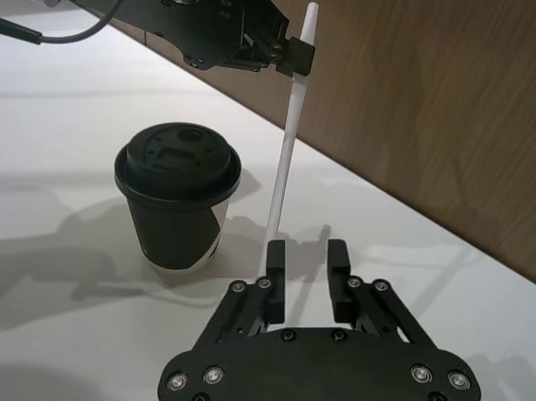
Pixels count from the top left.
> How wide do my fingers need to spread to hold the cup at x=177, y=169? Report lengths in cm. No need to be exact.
8 cm
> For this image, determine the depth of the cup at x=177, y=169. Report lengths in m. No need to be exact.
0.25 m
